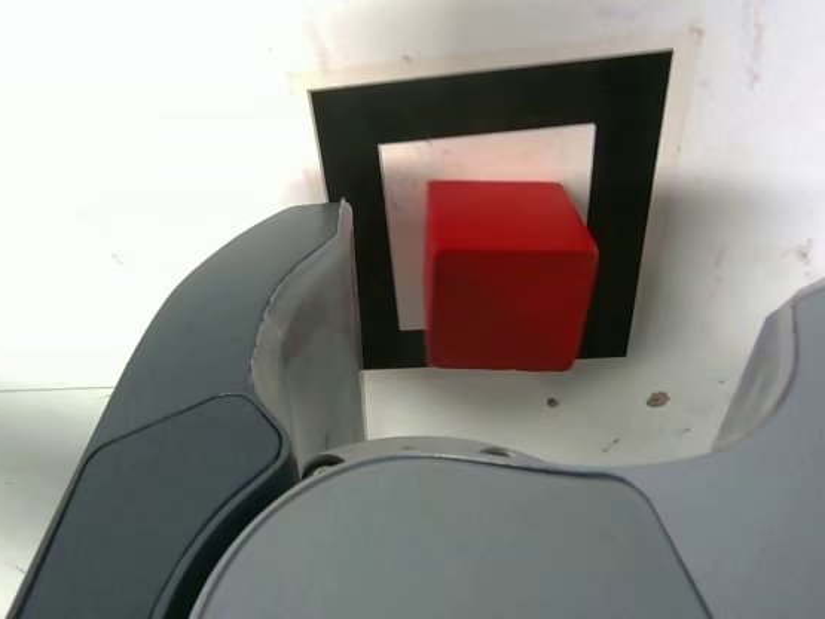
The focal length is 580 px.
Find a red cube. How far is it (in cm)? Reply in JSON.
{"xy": [509, 246], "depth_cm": 14.3}
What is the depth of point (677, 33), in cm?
14.9
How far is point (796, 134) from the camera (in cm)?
16.0
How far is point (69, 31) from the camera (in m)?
0.161
